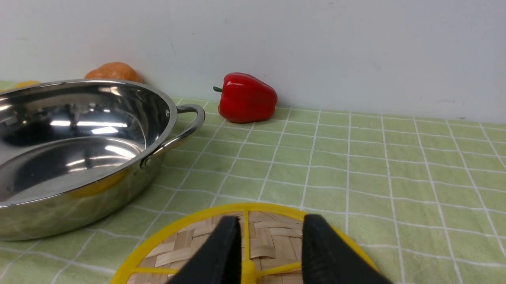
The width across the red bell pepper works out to 8.3 centimeters.
